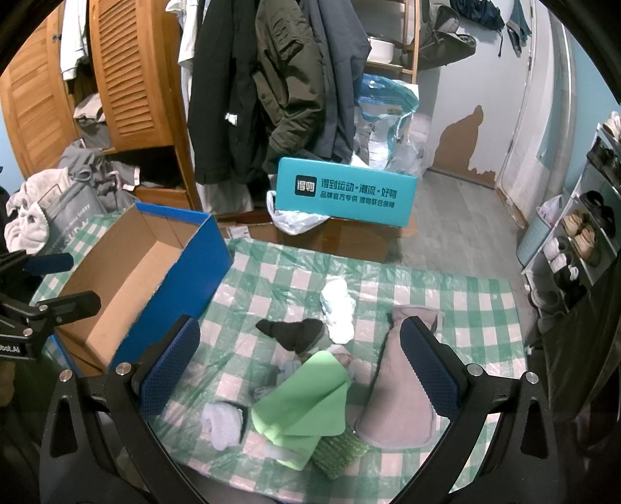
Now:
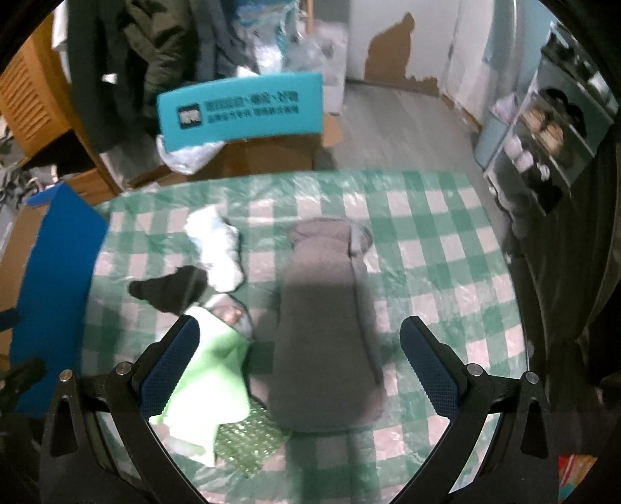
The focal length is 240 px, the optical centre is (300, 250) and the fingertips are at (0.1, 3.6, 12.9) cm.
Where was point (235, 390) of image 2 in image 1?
[339, 413]
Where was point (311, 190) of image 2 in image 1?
[405, 281]
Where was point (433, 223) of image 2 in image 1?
[480, 317]
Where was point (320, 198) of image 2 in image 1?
[410, 289]
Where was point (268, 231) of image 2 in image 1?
[373, 305]
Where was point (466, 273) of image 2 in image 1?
[496, 355]
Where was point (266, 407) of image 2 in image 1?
[354, 427]
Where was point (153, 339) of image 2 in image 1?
[269, 367]
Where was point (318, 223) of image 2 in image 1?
[417, 310]
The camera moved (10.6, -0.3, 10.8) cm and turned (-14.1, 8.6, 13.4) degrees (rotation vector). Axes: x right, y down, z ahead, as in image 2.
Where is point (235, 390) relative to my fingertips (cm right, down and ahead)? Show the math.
Same point in image 1: (339, 413)
Lens distortion: too large to triangulate
Estimated depth ≈ 18.9 cm
Right of the camera ≈ -6.0 cm
Down from the camera ≈ 12.9 cm
Offset = (right, down, depth) - fingertips = (-6.0, 12.9, 18.9) - (0.1, 3.6, 12.9) = (-6.1, 9.3, 6.0) cm
If I closed now, would that point be between the fingertips? no
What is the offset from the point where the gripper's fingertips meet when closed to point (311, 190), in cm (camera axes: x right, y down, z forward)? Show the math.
Same point in image 1: (405, 281)
Lens distortion: too large to triangulate
Estimated depth ≈ 29.9 cm
Right of the camera ≈ 1.4 cm
Down from the camera ≈ -7.7 cm
Offset = (right, down, depth) - fingertips = (1.4, -7.7, 29.9) - (0.1, 3.6, 12.9) = (1.3, -11.3, 17.0) cm
If I closed now, would that point be between the fingertips? no
